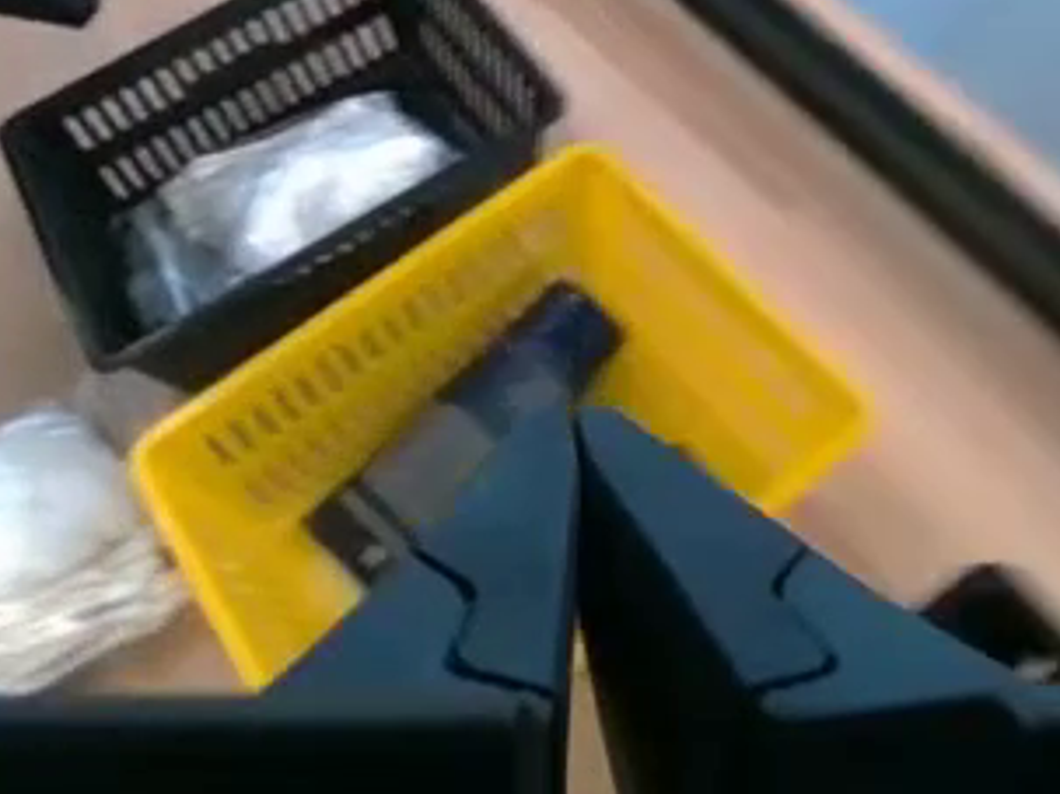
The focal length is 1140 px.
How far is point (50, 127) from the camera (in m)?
0.374
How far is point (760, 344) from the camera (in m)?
0.284
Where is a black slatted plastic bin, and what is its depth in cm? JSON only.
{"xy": [365, 22], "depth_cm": 40.5}
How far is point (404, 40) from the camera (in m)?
0.413
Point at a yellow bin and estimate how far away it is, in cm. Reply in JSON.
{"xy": [715, 376], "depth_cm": 31.2}
